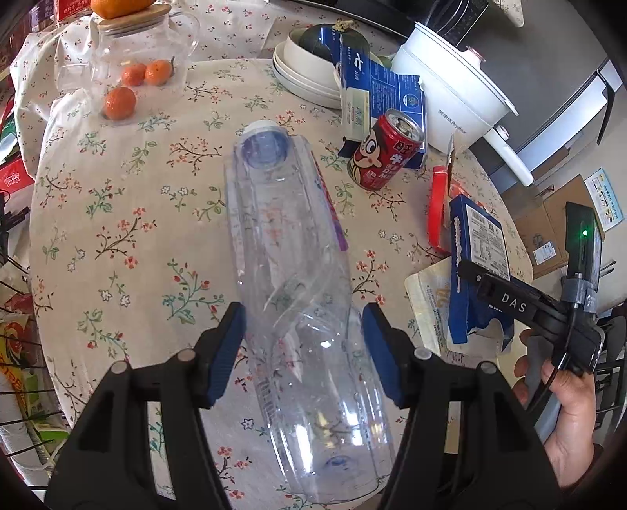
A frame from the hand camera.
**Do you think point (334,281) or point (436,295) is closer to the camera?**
Should be point (334,281).

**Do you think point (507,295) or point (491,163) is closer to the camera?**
Should be point (507,295).

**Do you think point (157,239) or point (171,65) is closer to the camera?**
Should be point (157,239).

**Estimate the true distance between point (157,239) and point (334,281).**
Close to 0.140 meters.

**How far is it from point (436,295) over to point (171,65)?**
I'd say 0.426 meters.

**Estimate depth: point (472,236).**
I'd say 0.213 meters.

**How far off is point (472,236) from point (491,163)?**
I'd say 0.513 meters.

